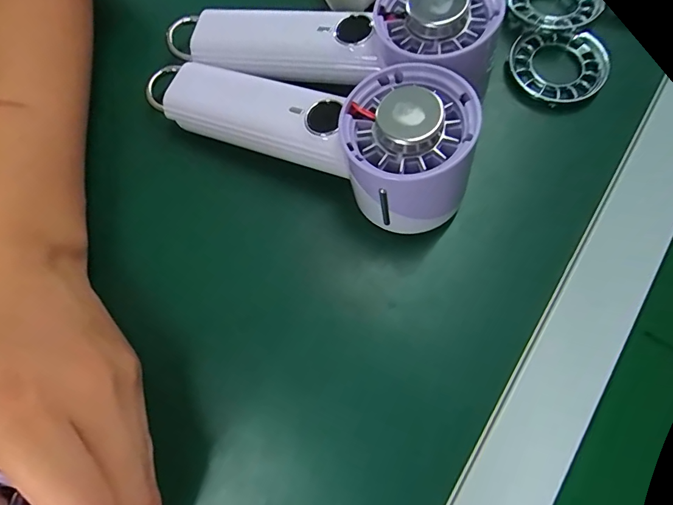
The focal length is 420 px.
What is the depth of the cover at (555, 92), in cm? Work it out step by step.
Endpoints: (508, 67), (610, 67)
Real size ~ 6.6 cm
Size in pixels = 610 - 508 = 102 px
Distance from the camera = focal length * real size / size in pixels = 420 * 6.6 / 102 = 27.2 cm
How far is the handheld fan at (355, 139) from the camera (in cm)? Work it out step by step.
Endpoints: (149, 104), (480, 104)
Real size ~ 18.9 cm
Size in pixels = 480 - 149 = 331 px
Distance from the camera = focal length * real size / size in pixels = 420 * 18.9 / 331 = 24.0 cm
